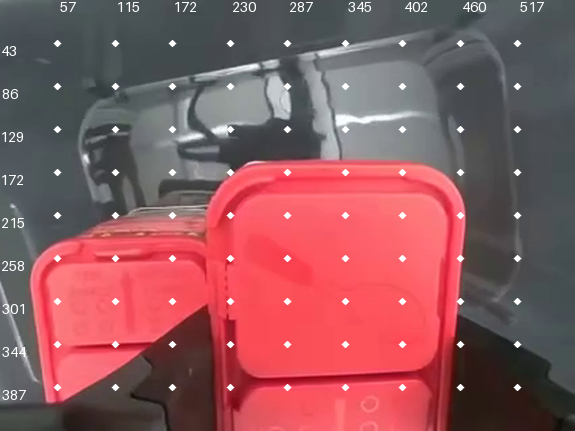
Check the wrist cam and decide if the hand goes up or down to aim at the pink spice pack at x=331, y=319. Up, in its own frame.
